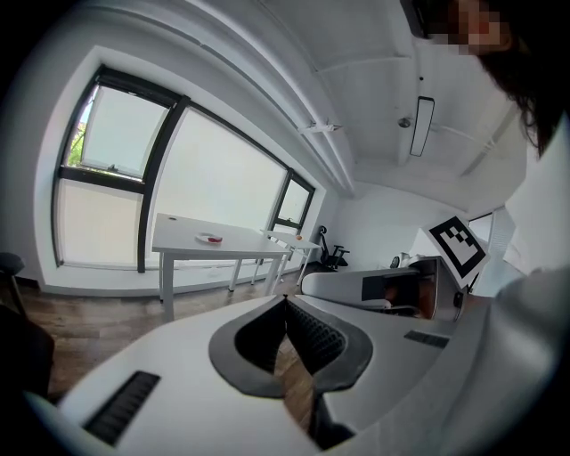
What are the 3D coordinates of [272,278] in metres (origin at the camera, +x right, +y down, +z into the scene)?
(-0.111, 0.425, 1.074)

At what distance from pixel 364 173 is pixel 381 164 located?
426 mm

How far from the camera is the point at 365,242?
9.004 feet

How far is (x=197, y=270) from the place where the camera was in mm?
1358

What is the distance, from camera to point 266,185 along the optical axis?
1695mm

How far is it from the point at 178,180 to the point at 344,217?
3.171 meters

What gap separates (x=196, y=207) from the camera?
3.646 ft

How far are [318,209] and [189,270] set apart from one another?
2.336 m

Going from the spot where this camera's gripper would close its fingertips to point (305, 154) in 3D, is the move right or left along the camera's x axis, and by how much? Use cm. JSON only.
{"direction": "right", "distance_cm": 26.9}

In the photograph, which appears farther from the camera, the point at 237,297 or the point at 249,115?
the point at 237,297

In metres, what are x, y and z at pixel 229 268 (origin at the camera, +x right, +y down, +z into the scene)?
(-0.751, 0.553, 1.681)

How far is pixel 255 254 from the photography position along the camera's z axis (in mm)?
811

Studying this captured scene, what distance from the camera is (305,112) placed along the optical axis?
1.191 m

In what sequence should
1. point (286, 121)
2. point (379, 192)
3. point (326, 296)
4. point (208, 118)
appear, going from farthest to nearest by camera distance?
point (379, 192), point (286, 121), point (208, 118), point (326, 296)

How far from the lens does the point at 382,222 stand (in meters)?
2.538

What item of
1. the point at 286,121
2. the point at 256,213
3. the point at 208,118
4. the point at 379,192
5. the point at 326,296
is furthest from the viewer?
the point at 379,192

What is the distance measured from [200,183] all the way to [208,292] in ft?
3.634

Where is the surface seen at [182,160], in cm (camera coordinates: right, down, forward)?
(-85.7, -55.5, 88.7)

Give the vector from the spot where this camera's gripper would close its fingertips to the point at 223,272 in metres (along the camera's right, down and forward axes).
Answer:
(-0.777, 0.519, 1.440)

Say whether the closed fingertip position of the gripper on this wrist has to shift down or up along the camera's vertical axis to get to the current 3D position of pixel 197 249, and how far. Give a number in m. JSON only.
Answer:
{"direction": "down", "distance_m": 0.047}

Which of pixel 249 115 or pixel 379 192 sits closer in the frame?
pixel 249 115

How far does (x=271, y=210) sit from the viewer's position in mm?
1891

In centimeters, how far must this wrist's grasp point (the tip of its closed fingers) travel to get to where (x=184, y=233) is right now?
76.2

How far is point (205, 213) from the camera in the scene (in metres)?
1.196

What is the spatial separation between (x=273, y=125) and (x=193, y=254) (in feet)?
4.658

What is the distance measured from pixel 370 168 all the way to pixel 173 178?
11.194 feet

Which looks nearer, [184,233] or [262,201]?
[184,233]
